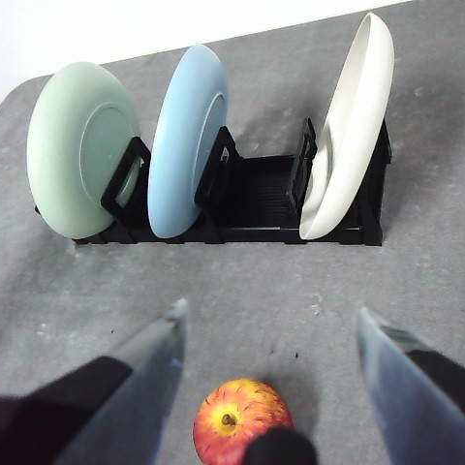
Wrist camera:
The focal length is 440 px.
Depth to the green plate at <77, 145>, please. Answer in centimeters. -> approx. 43.2 cm
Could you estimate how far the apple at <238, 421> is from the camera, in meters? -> approx. 0.313 m
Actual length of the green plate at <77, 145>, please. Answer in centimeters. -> approx. 17.9 cm
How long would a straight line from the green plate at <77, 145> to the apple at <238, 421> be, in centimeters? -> approx. 30.2 cm
